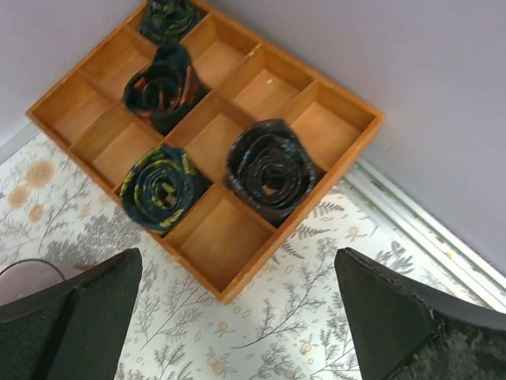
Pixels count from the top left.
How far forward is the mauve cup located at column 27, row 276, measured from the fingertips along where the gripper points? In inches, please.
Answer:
3
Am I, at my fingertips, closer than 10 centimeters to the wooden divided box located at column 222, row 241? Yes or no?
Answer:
No.
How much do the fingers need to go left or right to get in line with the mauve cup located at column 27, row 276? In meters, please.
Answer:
left by 0.20
